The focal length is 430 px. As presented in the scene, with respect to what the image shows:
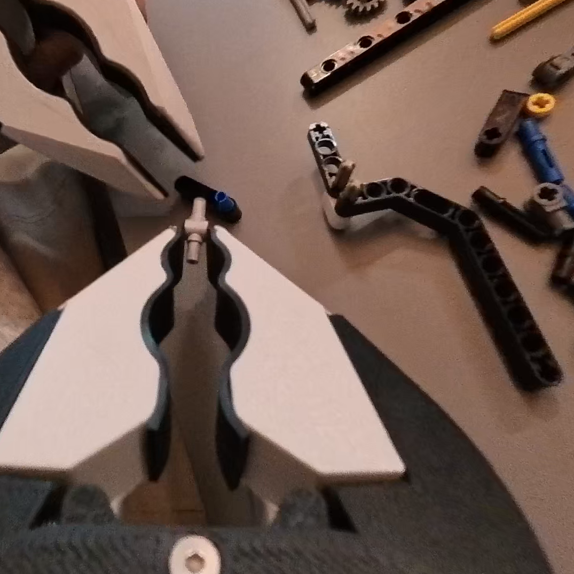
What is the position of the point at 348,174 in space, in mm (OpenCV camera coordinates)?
(18, -37, 146)

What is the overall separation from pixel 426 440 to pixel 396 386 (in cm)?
1.1

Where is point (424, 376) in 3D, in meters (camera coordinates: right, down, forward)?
(0.040, 0.027, 0.145)

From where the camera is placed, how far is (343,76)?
180 mm

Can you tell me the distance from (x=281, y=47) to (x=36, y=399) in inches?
7.24

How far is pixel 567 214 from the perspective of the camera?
0.480 feet

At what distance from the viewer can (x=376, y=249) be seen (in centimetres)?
15.9

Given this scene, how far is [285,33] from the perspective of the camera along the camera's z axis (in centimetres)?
19.6

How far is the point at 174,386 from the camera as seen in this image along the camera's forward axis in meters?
0.16

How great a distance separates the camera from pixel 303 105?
18.2 cm

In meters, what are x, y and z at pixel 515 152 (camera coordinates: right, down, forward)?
(0.073, -0.046, 0.161)

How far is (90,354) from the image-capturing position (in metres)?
0.08

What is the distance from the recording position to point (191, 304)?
165 millimetres

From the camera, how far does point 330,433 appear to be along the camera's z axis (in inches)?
2.88
